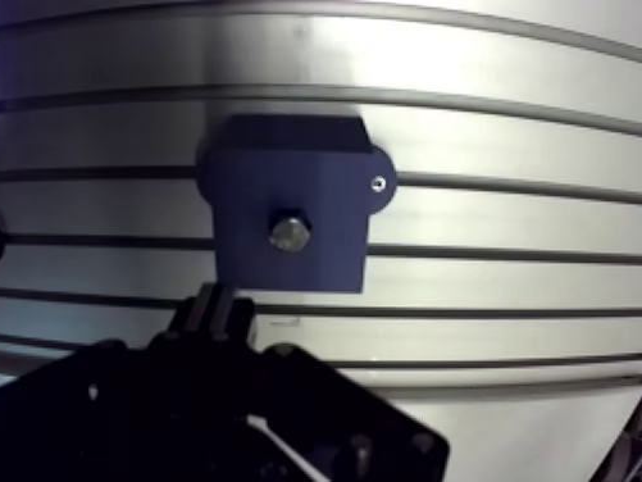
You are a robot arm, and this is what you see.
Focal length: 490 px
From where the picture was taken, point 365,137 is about 237 mm away.
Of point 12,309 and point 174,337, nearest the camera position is point 174,337.
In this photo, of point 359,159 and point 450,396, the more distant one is point 450,396.
